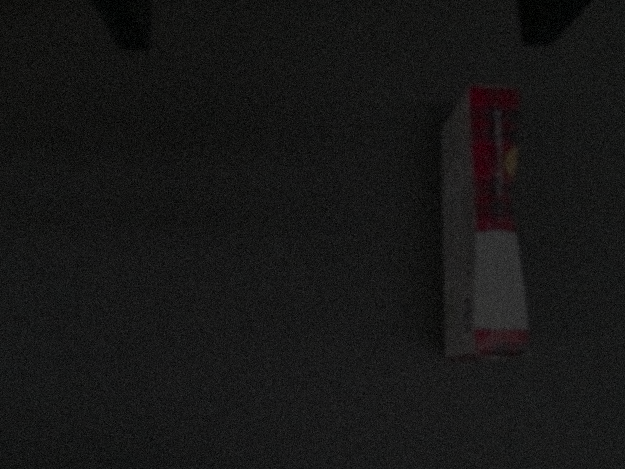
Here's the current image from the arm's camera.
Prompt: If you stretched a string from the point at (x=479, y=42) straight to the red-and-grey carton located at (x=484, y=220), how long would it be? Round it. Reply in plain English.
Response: 0.22 meters

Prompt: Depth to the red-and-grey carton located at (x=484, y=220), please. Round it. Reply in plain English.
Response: Its depth is about 0.46 meters.

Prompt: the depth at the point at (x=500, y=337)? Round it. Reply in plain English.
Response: Approximately 0.44 meters.

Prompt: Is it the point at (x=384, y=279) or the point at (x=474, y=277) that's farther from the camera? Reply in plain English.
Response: It would be the point at (x=384, y=279).

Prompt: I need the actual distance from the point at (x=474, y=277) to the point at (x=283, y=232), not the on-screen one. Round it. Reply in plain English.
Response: They're about 0.18 meters apart.

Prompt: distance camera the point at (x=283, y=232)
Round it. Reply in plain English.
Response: 0.55 meters.

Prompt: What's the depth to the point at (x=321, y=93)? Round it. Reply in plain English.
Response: I'd say 0.58 meters.

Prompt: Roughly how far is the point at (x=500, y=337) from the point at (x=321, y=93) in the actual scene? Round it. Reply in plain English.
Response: Around 0.27 meters.

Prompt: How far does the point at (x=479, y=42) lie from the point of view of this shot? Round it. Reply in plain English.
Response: Roughly 0.59 meters from the viewpoint.

